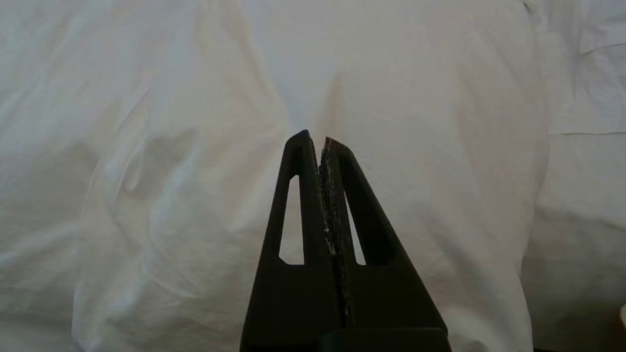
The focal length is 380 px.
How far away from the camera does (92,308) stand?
0.305 metres

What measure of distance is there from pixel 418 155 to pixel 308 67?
111 millimetres

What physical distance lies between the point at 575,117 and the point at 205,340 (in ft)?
1.321

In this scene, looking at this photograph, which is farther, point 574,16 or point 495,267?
point 574,16

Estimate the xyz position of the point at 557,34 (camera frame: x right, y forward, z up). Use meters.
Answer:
(0.287, 0.455, 0.167)

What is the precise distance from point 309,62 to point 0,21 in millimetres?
438

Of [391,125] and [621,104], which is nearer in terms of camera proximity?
[391,125]

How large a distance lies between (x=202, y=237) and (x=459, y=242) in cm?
18.2

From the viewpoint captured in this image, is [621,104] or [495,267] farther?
[621,104]

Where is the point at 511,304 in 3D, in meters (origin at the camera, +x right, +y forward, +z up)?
(0.141, 0.279, -0.091)

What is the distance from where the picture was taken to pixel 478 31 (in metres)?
0.315

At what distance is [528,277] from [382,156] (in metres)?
0.232

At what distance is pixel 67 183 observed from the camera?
33.3 cm

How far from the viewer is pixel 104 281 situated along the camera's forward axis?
1.005 ft

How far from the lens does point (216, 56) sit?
0.328 m

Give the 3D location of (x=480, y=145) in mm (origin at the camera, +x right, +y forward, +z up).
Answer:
(123, 286, 23)

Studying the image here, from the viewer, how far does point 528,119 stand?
30.9cm

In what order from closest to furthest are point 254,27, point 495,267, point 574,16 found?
point 495,267
point 254,27
point 574,16

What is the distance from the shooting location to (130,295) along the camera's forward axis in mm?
294

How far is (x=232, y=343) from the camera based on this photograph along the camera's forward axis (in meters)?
0.295

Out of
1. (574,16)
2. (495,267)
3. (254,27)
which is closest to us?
(495,267)

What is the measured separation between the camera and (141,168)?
0.985ft

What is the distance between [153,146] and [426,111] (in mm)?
211
